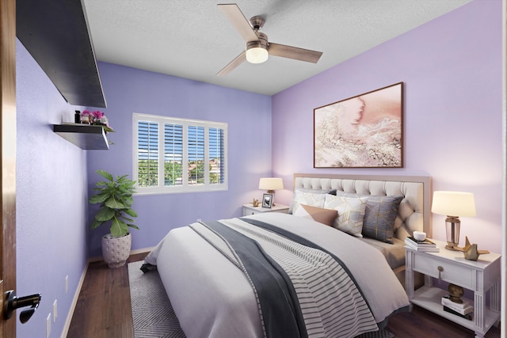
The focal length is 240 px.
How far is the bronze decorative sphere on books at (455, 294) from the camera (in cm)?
200.0
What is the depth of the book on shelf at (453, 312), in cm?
193.5
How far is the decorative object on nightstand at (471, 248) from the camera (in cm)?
187.4
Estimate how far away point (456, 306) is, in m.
1.940
